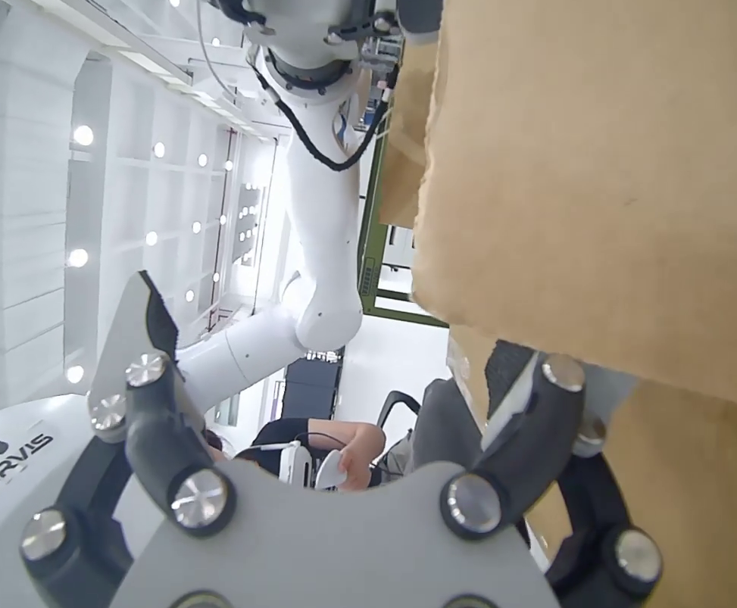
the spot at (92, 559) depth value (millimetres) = 61
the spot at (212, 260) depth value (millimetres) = 6404
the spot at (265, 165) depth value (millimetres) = 6315
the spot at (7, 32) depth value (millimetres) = 2412
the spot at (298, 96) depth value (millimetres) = 247
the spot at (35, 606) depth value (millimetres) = 201
